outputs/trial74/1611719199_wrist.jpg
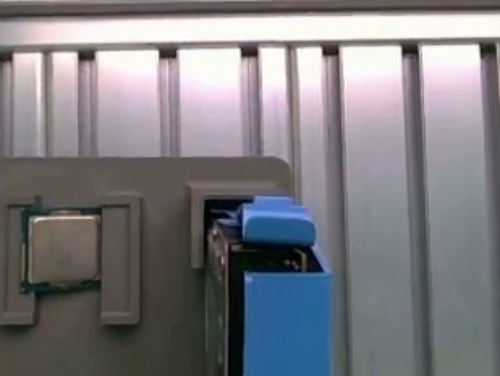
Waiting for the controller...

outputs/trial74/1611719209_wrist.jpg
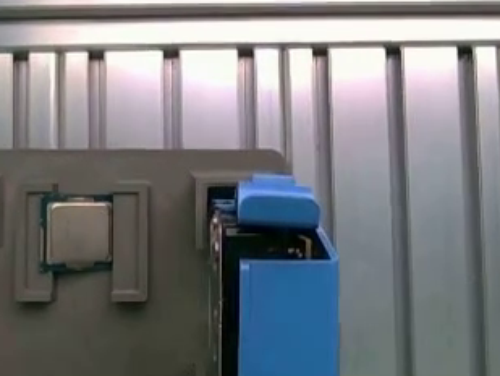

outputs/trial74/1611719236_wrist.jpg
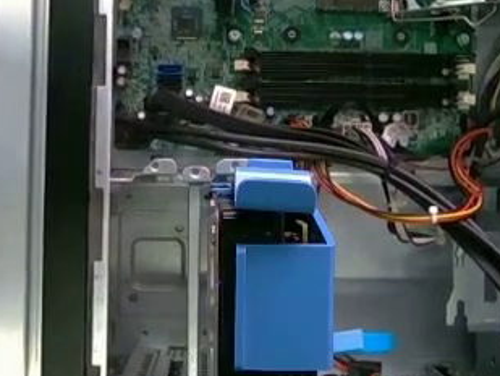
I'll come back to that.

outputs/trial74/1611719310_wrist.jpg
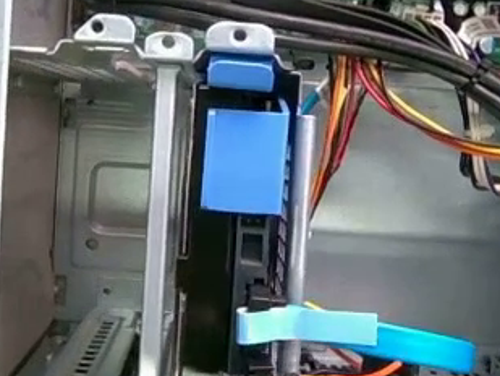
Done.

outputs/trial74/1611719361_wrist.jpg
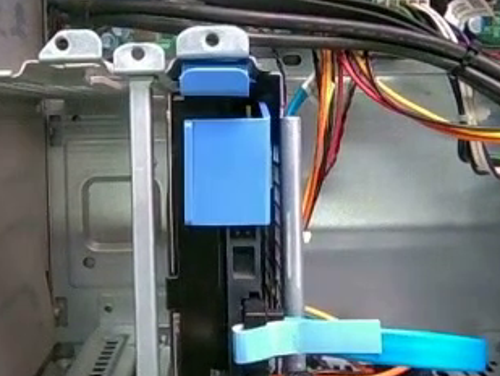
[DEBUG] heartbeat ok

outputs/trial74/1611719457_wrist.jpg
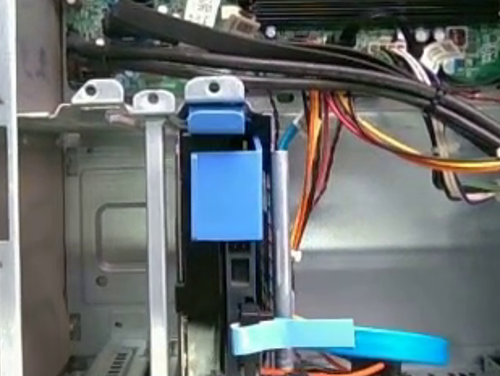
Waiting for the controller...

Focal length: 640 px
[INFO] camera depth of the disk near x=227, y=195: 19 centimeters
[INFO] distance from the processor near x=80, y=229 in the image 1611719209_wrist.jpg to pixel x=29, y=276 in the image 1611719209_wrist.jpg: 3 centimeters
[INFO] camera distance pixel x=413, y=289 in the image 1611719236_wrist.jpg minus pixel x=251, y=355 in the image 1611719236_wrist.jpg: 33 centimeters
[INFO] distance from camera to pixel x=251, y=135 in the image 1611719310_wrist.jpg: 16 centimeters
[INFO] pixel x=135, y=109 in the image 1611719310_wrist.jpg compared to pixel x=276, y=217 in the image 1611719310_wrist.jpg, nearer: Pixel x=276, y=217 in the image 1611719310_wrist.jpg
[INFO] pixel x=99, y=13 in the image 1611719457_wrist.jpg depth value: 32 centimeters
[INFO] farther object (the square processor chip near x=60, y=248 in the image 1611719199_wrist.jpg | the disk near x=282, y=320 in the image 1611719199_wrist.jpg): The square processor chip
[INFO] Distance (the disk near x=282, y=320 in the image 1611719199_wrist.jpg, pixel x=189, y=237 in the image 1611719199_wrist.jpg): 15 centimeters
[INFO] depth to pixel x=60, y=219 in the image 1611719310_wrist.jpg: 31 centimeters
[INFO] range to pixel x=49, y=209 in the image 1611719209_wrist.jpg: 31 centimeters
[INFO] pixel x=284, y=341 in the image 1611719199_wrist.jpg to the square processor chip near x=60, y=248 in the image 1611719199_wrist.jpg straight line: 16 centimeters
